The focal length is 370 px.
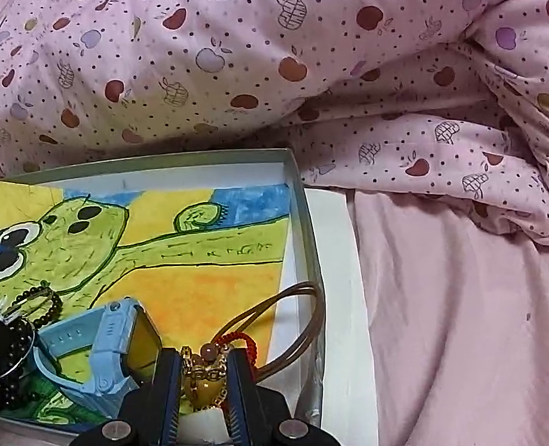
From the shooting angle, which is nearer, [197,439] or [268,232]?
[197,439]

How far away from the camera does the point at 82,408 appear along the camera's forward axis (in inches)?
5.42

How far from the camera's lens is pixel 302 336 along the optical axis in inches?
5.93

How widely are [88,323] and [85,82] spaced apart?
8.13 inches

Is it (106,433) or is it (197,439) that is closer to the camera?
(106,433)

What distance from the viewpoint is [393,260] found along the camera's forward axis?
231 millimetres

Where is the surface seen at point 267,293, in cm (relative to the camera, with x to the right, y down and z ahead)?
(-0.4, 4.1, 21.3)

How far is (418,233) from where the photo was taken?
25.4cm

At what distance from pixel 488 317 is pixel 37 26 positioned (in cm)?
46.2

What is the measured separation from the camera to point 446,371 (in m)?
0.152

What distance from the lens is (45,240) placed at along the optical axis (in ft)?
0.882

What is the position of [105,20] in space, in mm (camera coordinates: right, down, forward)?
(-131, -177, 253)

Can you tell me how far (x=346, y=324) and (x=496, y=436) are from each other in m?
0.102

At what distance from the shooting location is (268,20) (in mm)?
224

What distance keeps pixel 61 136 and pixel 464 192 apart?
1.143 feet

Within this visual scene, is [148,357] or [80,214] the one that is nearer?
[148,357]

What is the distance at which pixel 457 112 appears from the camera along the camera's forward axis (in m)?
0.288

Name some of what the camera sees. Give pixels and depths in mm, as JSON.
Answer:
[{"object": "gold heart pendant", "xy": [202, 385], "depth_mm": 132}]
